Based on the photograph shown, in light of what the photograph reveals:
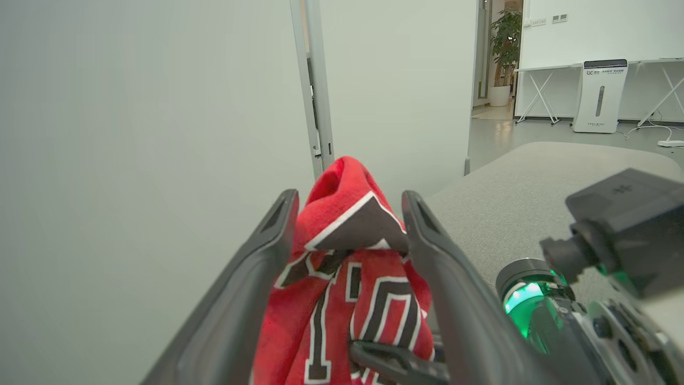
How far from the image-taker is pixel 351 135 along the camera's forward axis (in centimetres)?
79.6

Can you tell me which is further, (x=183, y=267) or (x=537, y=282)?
(x=183, y=267)

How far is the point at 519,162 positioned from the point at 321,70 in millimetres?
668

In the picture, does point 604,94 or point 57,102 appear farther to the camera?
point 604,94

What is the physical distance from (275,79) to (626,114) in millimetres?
3254

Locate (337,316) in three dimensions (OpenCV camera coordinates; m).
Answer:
(-0.002, 0.062, 0.123)

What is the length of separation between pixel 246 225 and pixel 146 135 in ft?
0.92

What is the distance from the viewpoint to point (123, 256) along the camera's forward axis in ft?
1.56

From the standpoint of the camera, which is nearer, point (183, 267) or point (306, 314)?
point (306, 314)

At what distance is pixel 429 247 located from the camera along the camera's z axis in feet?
0.27

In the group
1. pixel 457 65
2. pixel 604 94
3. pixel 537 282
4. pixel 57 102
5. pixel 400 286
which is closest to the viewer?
pixel 400 286

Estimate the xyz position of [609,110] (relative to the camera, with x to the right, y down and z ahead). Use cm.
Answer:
(240.4, -67.3, 222.9)

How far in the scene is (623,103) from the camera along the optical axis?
2253mm

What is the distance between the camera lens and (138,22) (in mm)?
420

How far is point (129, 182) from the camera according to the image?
18.22 inches

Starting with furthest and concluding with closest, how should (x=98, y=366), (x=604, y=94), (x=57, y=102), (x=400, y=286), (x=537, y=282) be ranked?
1. (x=604, y=94)
2. (x=98, y=366)
3. (x=57, y=102)
4. (x=537, y=282)
5. (x=400, y=286)

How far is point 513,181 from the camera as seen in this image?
0.68m

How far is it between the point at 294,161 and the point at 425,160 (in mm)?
618

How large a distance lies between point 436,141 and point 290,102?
2.322 ft

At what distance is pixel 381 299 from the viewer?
120 millimetres

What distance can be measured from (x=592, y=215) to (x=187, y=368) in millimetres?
127

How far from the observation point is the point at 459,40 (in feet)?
3.51

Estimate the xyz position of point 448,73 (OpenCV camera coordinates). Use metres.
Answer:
(0.438, -0.461, 1.065)
